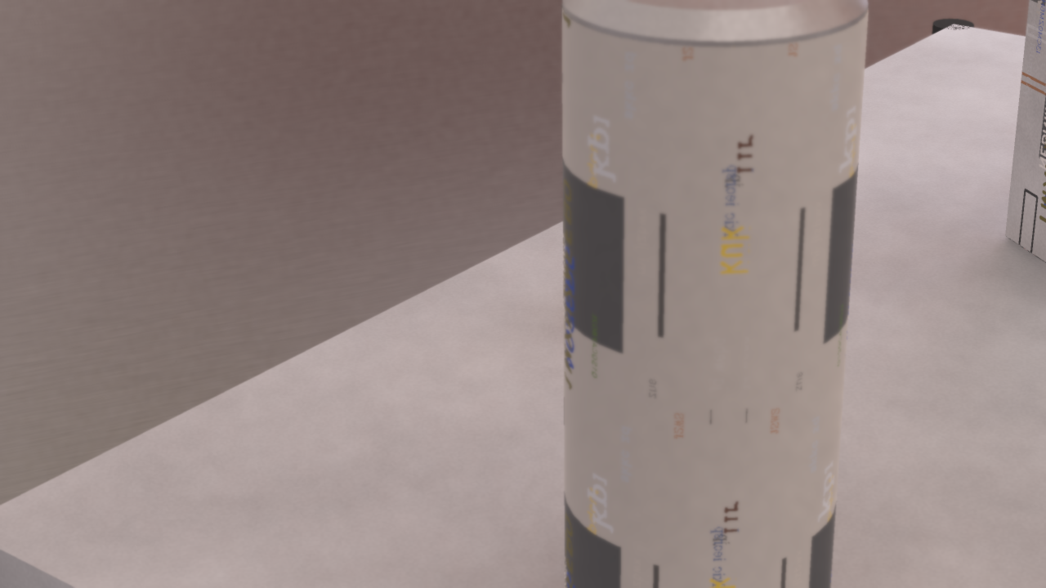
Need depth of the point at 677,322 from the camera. 0.316 m
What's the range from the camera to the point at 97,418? 1.593 m
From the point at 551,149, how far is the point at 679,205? 1.913 m
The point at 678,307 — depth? 0.315 m
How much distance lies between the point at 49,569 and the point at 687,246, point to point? 0.169 m
